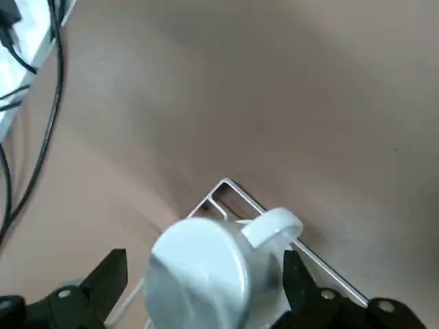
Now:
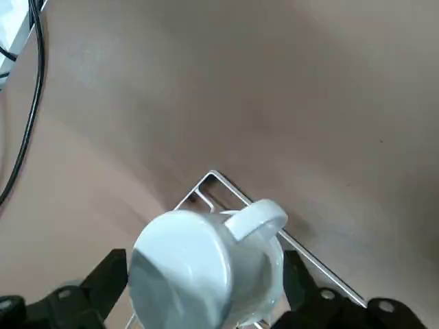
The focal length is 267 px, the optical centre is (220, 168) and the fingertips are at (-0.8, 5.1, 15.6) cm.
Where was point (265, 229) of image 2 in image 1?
[280, 237]
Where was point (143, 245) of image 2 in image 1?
[160, 251]
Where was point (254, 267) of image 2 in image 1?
[270, 274]
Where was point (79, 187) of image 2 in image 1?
[94, 196]
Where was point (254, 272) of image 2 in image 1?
[271, 279]
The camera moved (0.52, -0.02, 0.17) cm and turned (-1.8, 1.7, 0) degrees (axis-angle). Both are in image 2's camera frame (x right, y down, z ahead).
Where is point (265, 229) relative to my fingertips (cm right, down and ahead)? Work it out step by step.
Match in image 1: (280, 237)
Lens distortion: small
Corrected for the turn = (280, 237) rotated by (1.8, -1.7, 0) degrees = (271, 228)
Shift in x = 271 - 265 = 6 px, too small to triangulate
Depth by eye ≈ 15.7 cm
Right of the camera = (x - centre x) * depth / focal length = (265 - 220) * 15.7 / 267 = 2.6 cm
Down from the camera = (y - centre y) * depth / focal length = (229 - 168) * 15.7 / 267 = 3.6 cm
Offset = (right, down, depth) - fingertips = (2.6, 3.6, 15.7) - (-0.8, 5.1, 15.6) = (3.4, -1.5, 0.1) cm
Would the fingertips close on that exact spot? maybe
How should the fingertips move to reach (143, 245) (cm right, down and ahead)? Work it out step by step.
Match in image 1: (160, 251)
Lens distortion: small
Corrected for the turn = (160, 251) rotated by (1.8, -1.7, 0) degrees = (152, 242)
Shift in x = 152 - 143 = 9 px, too small to triangulate
Depth by eye ≈ 14.0 cm
Right of the camera = (x - centre x) * depth / focal length = (143 - 220) * 14.0 / 267 = -4.0 cm
Down from the camera = (y - centre y) * depth / focal length = (245 - 168) * 14.0 / 267 = 4.0 cm
Offset = (right, down, depth) - fingertips = (-4.0, 4.0, 14.0) - (-0.8, 5.1, 15.6) = (-3.2, -1.1, -1.6) cm
Would the fingertips close on that exact spot? maybe
